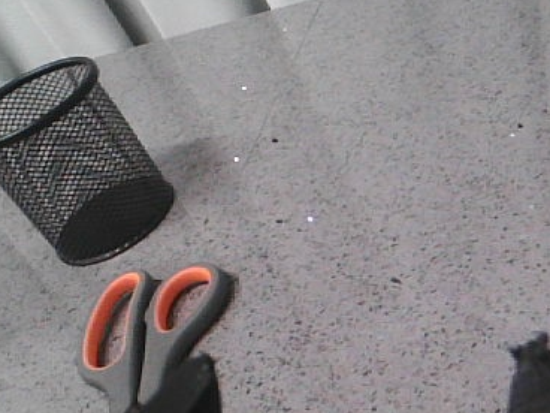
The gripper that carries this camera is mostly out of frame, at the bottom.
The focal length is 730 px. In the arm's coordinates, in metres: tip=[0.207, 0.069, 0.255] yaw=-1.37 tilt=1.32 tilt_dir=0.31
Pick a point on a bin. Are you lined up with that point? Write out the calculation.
Bin: pixel (63, 159)
Where the gripper would land if lowered vertically: below the image
Offset right in the image ≈ -0.208 m
Offset up in the image ≈ 0.281 m
Image right, in the arm's axes = (cos(yaw), sin(yaw)) = (cos(-1.37), sin(-1.37)) = (0.199, -0.980)
Image up, in the arm's axes = (-sin(yaw), cos(yaw)) = (0.980, 0.199)
Move = offset right * image right + offset up * image up = -0.208 * (0.199, -0.980) + 0.281 * (0.980, 0.199) = (0.234, 0.260) m
New position = tip + move = (0.207, 0.069) + (0.234, 0.260) = (0.441, 0.329) m
Length of the move = sqrt(0.234^2 + 0.260^2) = 0.350 m
Lined up (within 0.02 m)? 0.350 >= 0.02, so no
